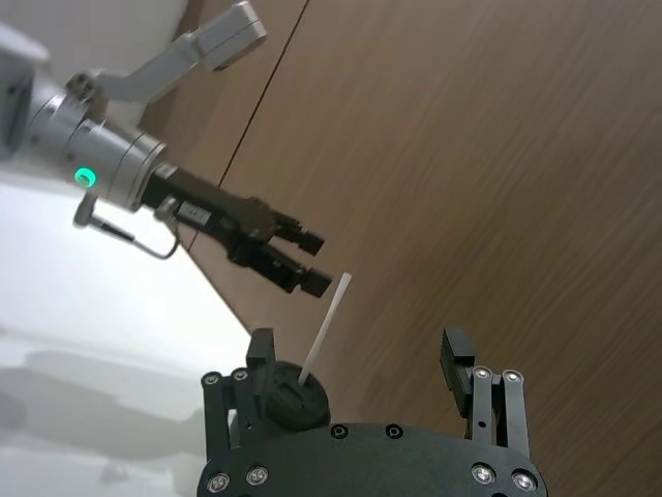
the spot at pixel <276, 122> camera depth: 632mm
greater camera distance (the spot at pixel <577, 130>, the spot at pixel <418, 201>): the spot at pixel <418, 201>
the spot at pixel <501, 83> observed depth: 425mm
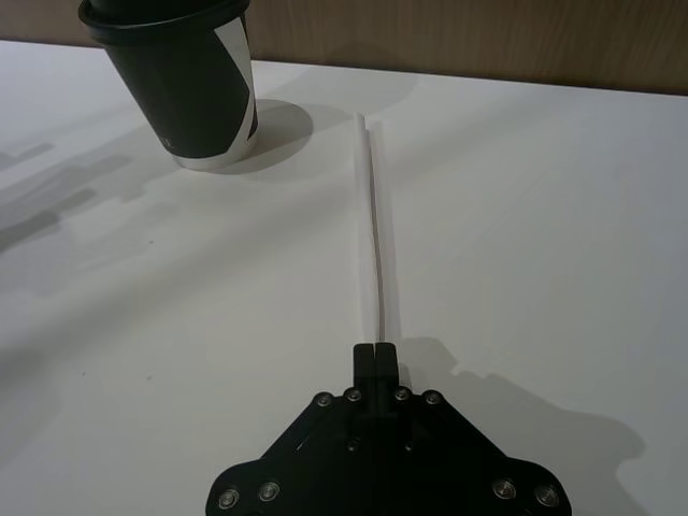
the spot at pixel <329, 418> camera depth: 138mm
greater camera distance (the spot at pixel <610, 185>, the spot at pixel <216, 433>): the spot at pixel <610, 185>
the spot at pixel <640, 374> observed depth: 172mm
